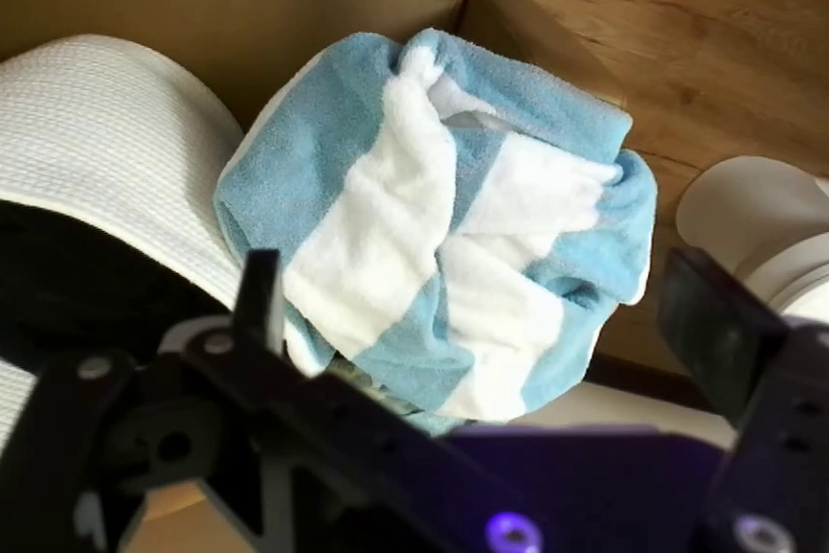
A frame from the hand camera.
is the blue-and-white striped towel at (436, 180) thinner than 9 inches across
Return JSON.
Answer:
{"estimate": false}
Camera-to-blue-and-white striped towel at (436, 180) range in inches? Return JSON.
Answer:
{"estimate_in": 21}
